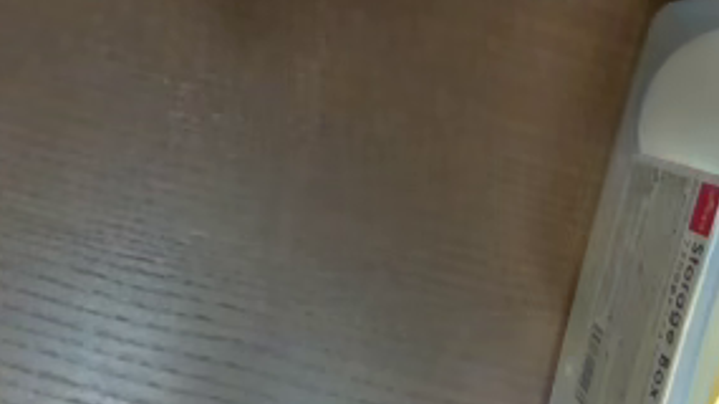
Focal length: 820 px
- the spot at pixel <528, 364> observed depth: 28.5 centimetres
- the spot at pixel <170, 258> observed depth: 26.2 centimetres
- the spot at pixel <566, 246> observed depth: 27.9 centimetres
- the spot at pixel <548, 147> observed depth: 27.2 centimetres
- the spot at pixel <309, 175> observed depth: 26.4 centimetres
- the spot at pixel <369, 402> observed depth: 28.0 centimetres
